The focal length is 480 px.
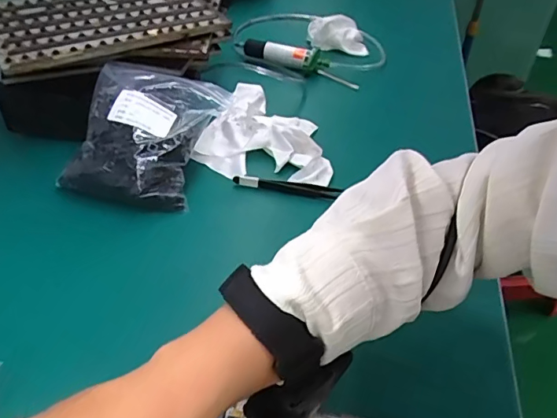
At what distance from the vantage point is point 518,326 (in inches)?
19.31

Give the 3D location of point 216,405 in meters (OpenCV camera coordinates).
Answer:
(-0.030, 0.094, 0.230)

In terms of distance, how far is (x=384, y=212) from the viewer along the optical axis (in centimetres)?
25.6

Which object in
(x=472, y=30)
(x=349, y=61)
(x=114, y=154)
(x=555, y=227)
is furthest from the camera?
(x=472, y=30)

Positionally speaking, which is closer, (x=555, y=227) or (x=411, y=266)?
(x=555, y=227)

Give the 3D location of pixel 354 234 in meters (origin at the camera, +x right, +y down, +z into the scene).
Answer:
(0.042, 0.014, 0.261)

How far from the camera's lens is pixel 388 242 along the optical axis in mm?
257

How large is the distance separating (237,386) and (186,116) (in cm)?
33.2

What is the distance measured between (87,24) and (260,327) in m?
0.455

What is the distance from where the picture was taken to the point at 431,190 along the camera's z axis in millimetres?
267

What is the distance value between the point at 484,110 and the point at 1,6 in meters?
0.897

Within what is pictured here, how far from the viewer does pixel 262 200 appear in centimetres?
50.0

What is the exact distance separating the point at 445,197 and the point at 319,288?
3.51 inches

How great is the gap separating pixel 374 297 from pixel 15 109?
472mm

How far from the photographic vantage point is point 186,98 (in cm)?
50.9

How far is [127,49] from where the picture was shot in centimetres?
51.3

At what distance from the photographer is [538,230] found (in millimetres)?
237

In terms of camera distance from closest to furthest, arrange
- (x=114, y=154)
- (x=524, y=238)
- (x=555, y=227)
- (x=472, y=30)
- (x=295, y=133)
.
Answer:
(x=555, y=227)
(x=524, y=238)
(x=114, y=154)
(x=295, y=133)
(x=472, y=30)

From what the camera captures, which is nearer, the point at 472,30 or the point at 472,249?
the point at 472,249

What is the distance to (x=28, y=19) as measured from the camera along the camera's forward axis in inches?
21.39

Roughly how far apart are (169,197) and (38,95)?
0.683ft

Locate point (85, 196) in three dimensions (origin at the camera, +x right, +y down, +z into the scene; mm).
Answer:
(-193, -13, 480)

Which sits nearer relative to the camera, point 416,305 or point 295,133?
point 416,305
